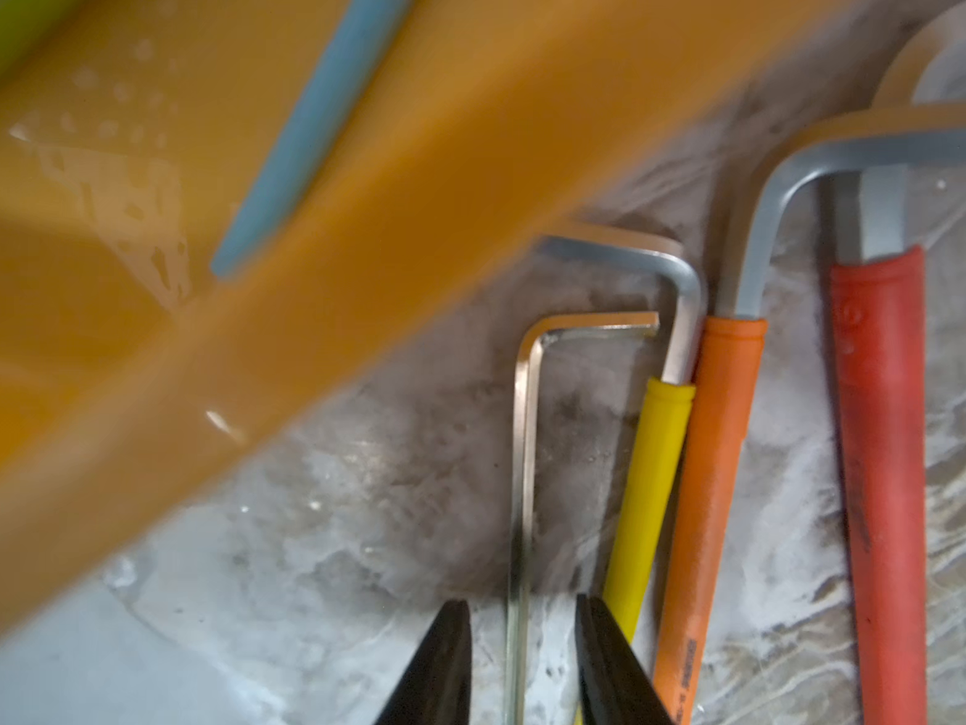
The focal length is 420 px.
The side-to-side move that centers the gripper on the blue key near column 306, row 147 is 4cm to the left.
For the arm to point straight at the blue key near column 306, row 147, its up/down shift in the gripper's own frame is 9cm up.
